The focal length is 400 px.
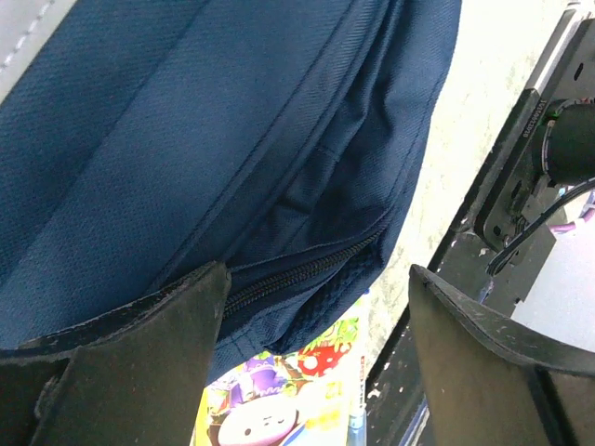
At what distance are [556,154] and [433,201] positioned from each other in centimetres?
10.6

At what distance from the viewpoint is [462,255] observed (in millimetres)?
290

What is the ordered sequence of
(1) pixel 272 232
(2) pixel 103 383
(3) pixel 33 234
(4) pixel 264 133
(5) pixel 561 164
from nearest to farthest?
(2) pixel 103 383, (3) pixel 33 234, (4) pixel 264 133, (1) pixel 272 232, (5) pixel 561 164

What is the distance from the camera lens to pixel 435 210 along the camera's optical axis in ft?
0.88

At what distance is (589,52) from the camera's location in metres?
0.30

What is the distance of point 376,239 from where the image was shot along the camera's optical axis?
17.1cm

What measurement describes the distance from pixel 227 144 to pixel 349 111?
0.05 meters

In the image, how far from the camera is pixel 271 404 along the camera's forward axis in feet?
0.70

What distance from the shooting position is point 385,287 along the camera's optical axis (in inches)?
10.28

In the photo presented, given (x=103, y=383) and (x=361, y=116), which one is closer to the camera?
(x=103, y=383)

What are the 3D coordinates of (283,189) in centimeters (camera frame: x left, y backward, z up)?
(0.5, -15.8, 1.3)

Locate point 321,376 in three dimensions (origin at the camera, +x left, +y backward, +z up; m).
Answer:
(-0.014, -0.227, -0.088)

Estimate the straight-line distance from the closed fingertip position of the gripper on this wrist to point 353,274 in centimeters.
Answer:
3.0

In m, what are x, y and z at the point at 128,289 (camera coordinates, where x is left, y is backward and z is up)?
(0.055, -0.138, -0.022)

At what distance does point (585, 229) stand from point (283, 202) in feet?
1.18

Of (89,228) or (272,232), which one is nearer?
(89,228)

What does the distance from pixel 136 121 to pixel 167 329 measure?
0.06 meters

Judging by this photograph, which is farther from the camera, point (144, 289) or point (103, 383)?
point (144, 289)

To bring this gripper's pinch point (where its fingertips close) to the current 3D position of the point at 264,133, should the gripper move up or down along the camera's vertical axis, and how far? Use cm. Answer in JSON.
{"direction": "up", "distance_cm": 5.0}

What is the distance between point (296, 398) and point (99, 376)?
0.17 metres

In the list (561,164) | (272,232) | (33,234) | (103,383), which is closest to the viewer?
(103,383)

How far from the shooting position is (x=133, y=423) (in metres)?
0.08

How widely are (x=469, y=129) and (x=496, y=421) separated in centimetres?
23.9

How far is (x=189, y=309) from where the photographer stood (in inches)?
4.51

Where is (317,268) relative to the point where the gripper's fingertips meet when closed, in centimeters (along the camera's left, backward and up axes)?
(-0.1, -1.3, 0.0)

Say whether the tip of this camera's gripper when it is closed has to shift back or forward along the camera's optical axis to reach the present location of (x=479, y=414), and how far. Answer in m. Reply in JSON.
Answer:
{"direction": "back", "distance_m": 0.075}

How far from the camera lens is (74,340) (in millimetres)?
81
